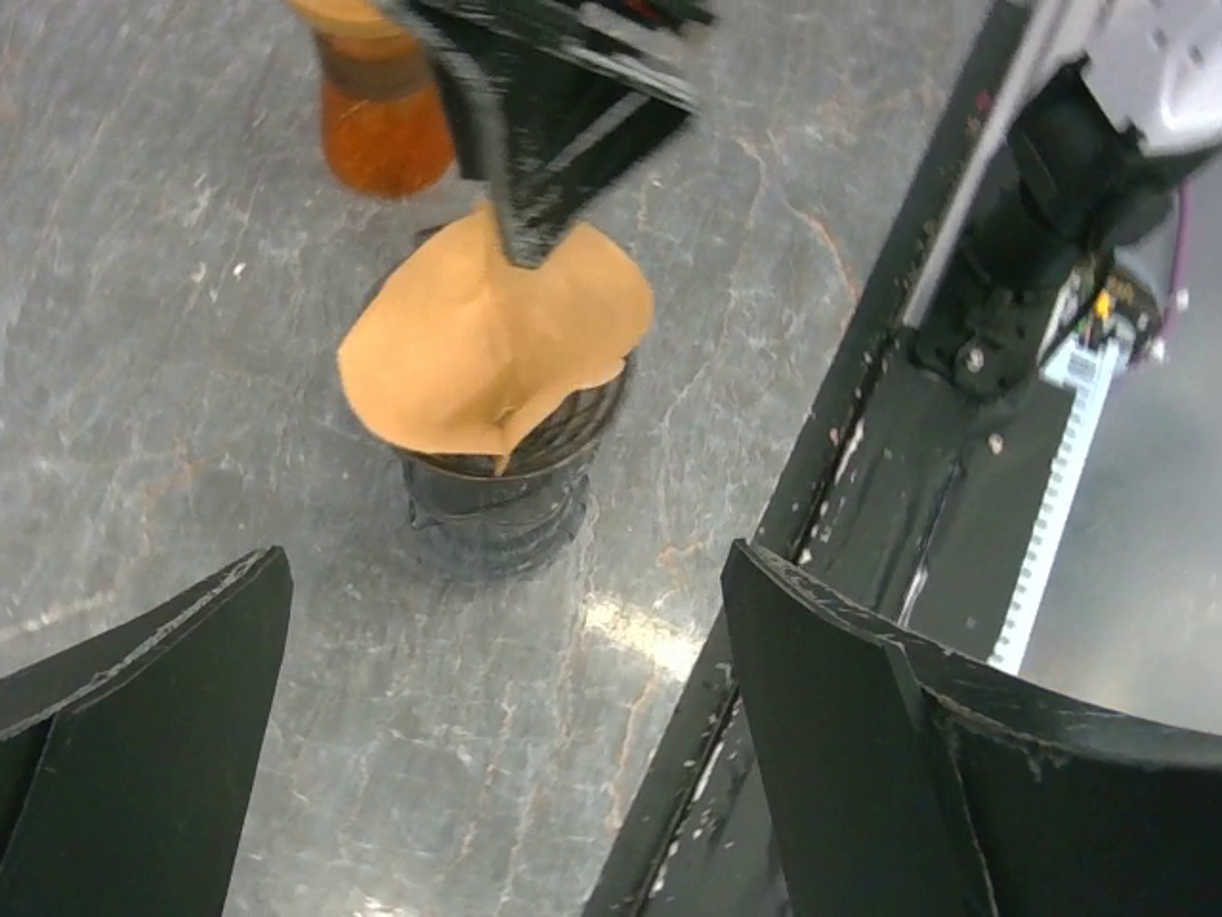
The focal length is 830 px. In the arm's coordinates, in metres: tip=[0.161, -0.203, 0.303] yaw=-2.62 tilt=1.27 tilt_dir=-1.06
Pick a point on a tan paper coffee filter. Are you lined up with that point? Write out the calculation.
Tan paper coffee filter: pixel (482, 339)
Where the gripper would land if it went straight down: (497, 718)
Offset right in the image ≈ -0.006 m
Offset up in the image ≈ 0.110 m
Image right, in the arm's axes = (cos(yaw), sin(yaw)) = (cos(-2.62), sin(-2.62)) = (-0.867, -0.498)
Image up, in the arm's axes = (-sin(yaw), cos(yaw)) = (0.498, -0.867)
Move = offset right × image right + offset up × image up = -0.006 × (-0.867, -0.498) + 0.110 × (0.498, -0.867) = (0.060, -0.092) m
Target = tip + move = (0.161, -0.203) + (0.060, -0.092) = (0.221, -0.295) m
Length of the move = √(0.060² + (-0.092)²) = 0.110 m
Lined up (within 0.02 m)? 0.110 ≥ 0.02, so no
